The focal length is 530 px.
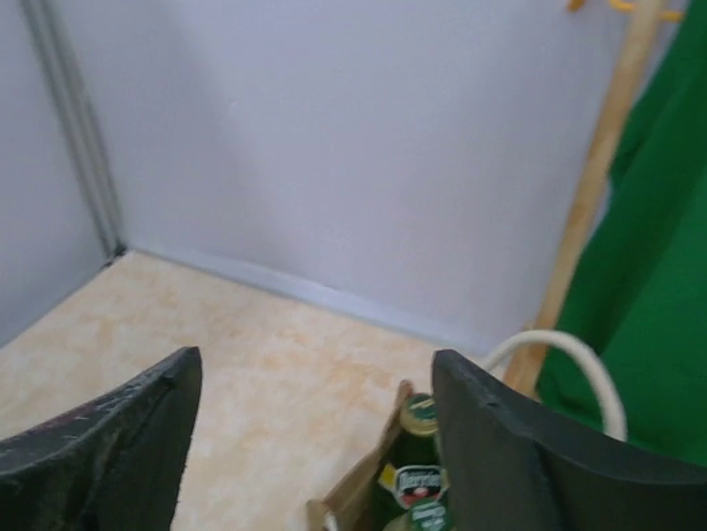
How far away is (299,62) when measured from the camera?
59.2cm

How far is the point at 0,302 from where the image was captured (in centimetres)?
70.7

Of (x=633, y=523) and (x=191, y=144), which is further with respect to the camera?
(x=191, y=144)

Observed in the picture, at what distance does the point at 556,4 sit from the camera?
0.470m

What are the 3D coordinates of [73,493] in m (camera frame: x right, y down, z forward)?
(-0.040, 0.032, 0.071)

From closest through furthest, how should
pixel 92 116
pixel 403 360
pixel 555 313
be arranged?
pixel 555 313
pixel 403 360
pixel 92 116

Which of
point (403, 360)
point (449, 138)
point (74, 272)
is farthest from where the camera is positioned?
point (74, 272)

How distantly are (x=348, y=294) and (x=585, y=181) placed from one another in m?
0.406

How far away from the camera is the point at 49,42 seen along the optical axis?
0.674 meters

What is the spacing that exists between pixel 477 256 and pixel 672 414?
0.845ft

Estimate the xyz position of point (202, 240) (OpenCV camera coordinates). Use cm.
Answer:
(-23.3, -3.8, 80.7)

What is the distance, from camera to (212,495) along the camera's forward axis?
501 mm

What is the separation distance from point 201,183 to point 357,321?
0.295 meters

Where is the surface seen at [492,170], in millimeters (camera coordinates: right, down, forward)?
(146, -100, 570)

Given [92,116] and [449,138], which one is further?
[92,116]

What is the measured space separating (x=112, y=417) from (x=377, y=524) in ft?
1.265

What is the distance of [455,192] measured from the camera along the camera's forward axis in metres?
0.599

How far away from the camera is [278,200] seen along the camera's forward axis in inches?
27.89

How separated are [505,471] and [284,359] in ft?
1.908

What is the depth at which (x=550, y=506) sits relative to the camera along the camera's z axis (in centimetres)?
6.8

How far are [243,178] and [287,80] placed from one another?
158 millimetres

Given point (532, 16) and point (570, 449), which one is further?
point (532, 16)

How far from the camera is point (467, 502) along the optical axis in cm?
10.6
